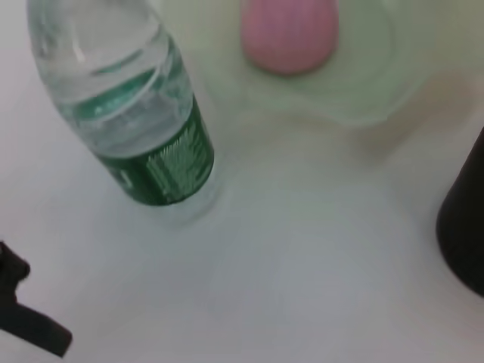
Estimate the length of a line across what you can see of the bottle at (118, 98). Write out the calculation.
Real size ≈ 5.7 cm
Edges: (63, 117), (188, 75)
Size in the image = sqrt((188 - 63)^2 + (117 - 75)^2) = 132 px
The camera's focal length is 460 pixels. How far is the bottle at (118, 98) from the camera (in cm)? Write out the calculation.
Distance = focal length * real size / size in the image = 460 * 5.7 / 132 = 19.9 cm
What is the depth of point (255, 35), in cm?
30.9
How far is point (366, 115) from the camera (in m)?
0.295
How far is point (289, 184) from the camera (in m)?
0.281
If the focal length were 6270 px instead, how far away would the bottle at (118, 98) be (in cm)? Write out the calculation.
Distance = focal length * real size / size in the image = 6270 * 5.7 / 132 = 270.8 cm
